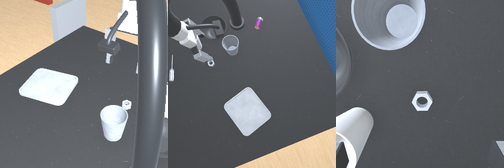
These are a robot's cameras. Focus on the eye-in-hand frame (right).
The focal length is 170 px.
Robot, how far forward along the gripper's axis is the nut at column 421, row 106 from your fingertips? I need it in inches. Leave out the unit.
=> 6.9
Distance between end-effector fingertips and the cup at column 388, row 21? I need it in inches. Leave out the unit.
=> 9.1
